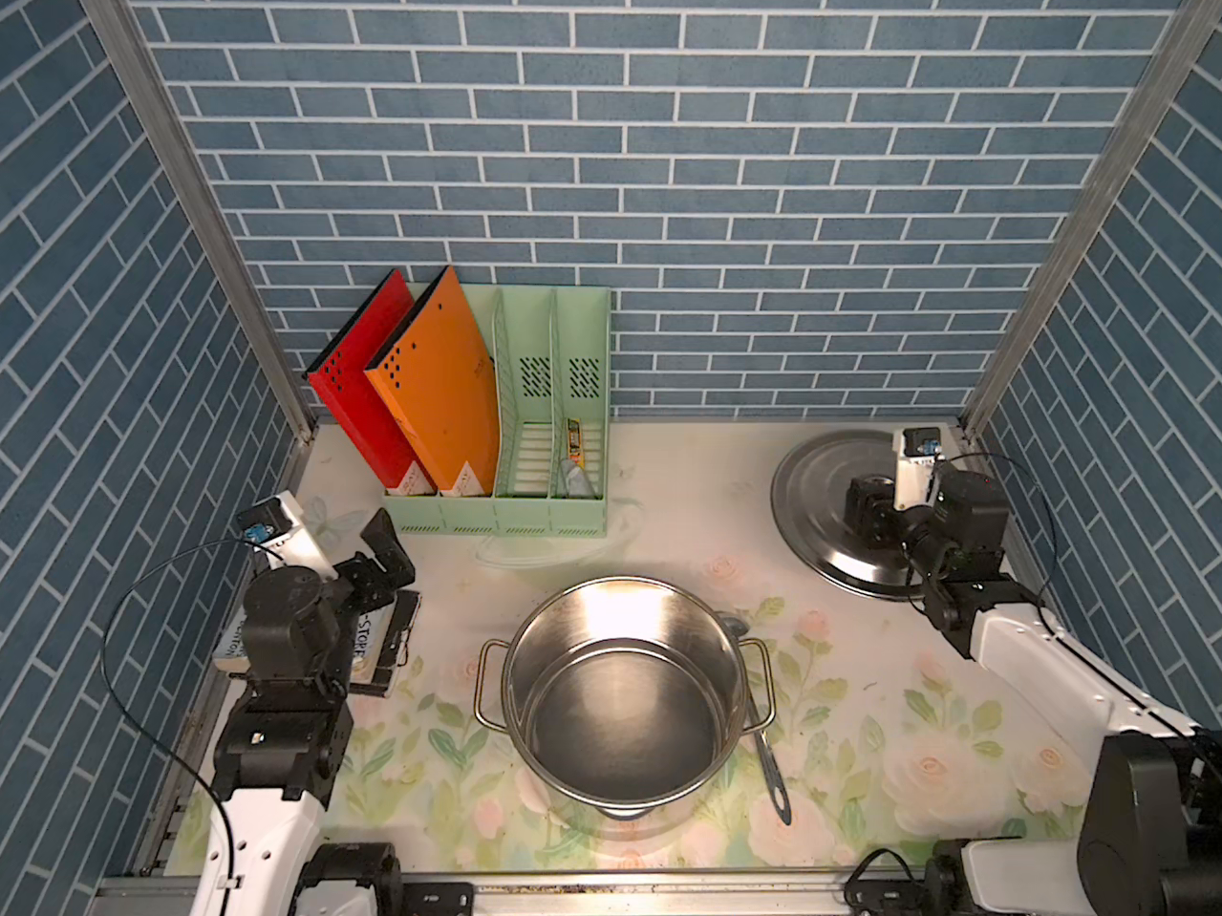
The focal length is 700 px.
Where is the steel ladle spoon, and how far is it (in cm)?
(777, 788), 84.0 cm
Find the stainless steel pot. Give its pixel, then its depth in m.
(624, 697), 0.926 m
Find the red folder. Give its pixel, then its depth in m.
(340, 378), 0.887 m
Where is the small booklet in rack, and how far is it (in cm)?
(578, 483), 111.9 cm
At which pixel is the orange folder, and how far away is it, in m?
(432, 379), 0.917 m
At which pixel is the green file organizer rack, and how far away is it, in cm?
(539, 342), 106.6 cm
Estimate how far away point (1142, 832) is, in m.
0.427
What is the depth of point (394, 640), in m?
0.942
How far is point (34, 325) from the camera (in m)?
0.679
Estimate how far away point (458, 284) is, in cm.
102.5
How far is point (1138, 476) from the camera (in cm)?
88.9
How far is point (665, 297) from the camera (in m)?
1.074
